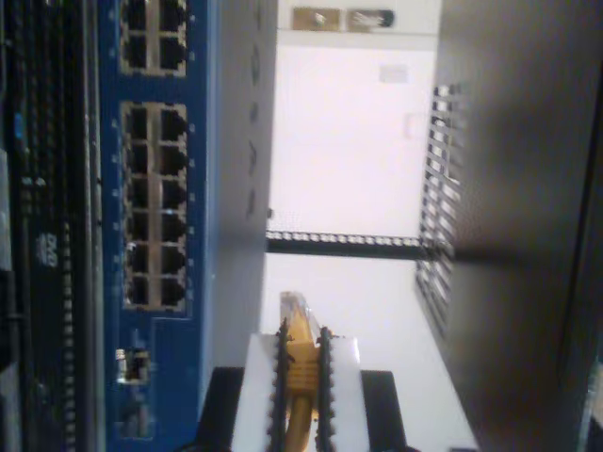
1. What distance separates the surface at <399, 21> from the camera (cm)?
About 319.7 centimetres.
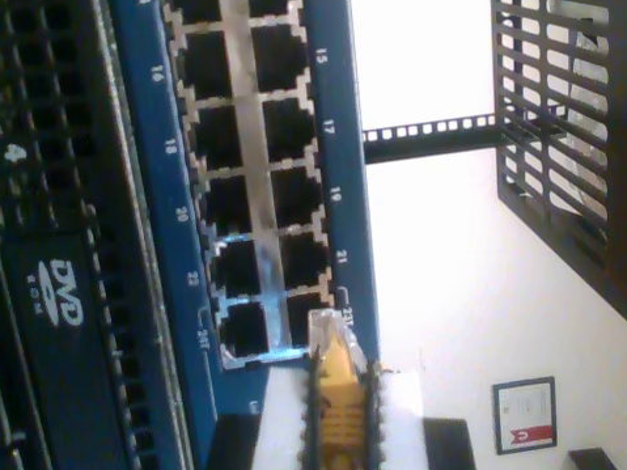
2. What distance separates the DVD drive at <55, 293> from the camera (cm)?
About 15.3 centimetres.
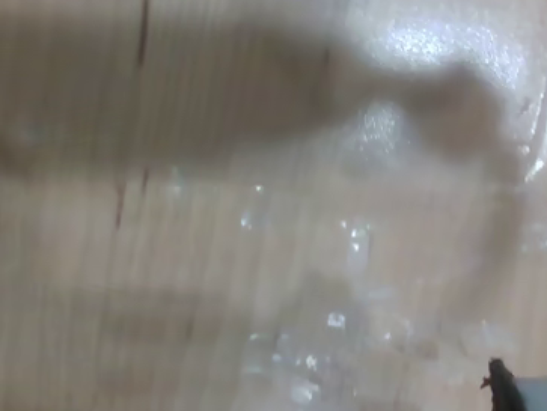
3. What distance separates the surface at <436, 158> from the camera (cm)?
About 21.5 centimetres.
